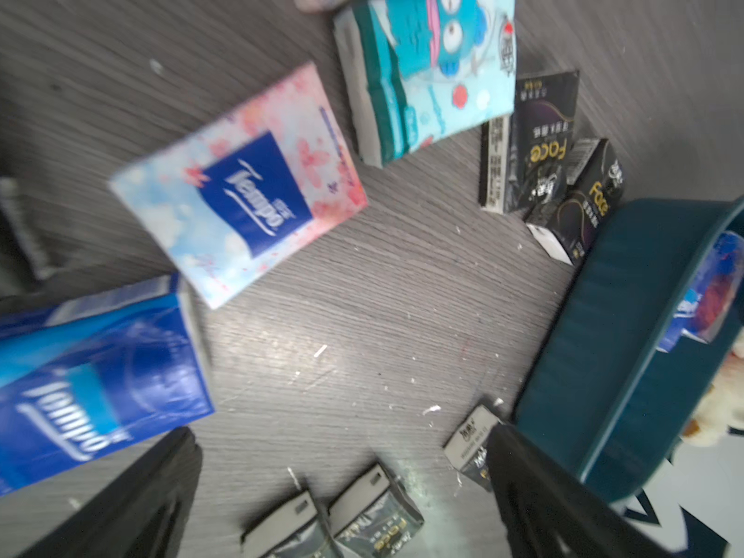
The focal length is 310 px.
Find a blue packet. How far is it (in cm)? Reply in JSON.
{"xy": [45, 388], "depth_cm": 9.8}
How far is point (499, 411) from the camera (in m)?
0.270
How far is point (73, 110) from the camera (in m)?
0.103
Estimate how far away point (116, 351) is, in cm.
10.4
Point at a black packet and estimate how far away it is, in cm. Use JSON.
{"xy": [526, 140], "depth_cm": 16.0}
